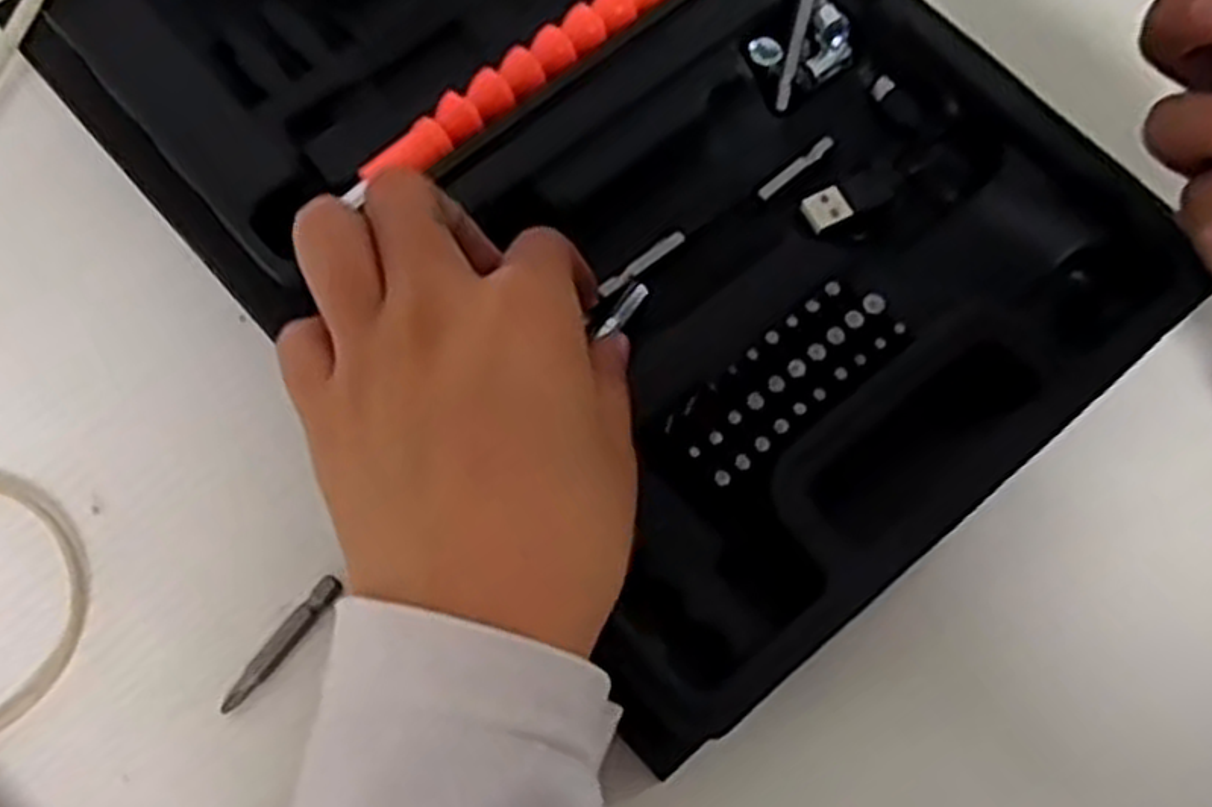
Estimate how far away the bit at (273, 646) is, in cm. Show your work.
Opposite edges: (339, 577), (220, 711)
Physical span ≈ 5.1 cm
Apparent span = √((339 − 220)² + (711 − 577)²) = 179 px
Focal length ≈ 1080 px
Depth = focal length × physical span ÷ apparent span = 1080 × 5.1 ÷ 179 = 30.8 cm
